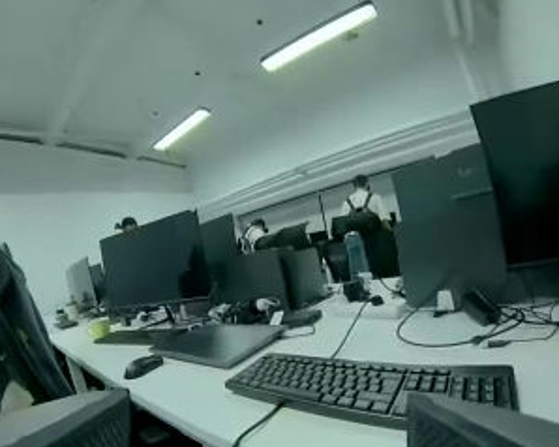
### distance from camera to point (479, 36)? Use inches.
about 98.0 in

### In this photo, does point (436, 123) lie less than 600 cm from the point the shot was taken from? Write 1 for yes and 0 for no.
1

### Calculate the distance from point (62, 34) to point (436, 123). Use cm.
about 397.3 cm

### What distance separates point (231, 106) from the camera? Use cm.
about 419.3 cm

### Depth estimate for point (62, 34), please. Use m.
about 2.119 m

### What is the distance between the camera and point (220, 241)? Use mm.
about 1315 mm

